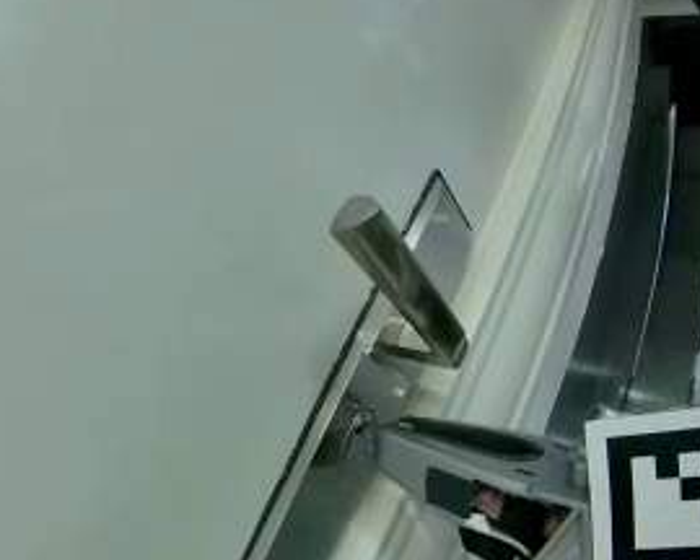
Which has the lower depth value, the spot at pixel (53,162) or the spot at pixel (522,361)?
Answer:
The spot at pixel (53,162).
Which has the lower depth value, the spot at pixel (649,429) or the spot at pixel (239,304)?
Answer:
The spot at pixel (649,429).
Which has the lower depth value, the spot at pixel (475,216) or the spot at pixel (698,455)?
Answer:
The spot at pixel (698,455).
